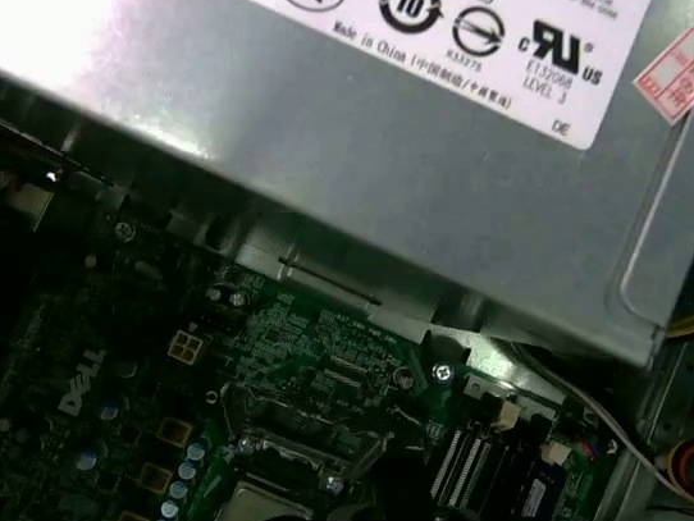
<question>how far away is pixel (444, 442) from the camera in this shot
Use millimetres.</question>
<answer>192 millimeters</answer>
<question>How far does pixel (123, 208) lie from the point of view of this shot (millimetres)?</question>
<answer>198 millimeters</answer>
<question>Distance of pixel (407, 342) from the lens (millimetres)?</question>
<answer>196 millimeters</answer>
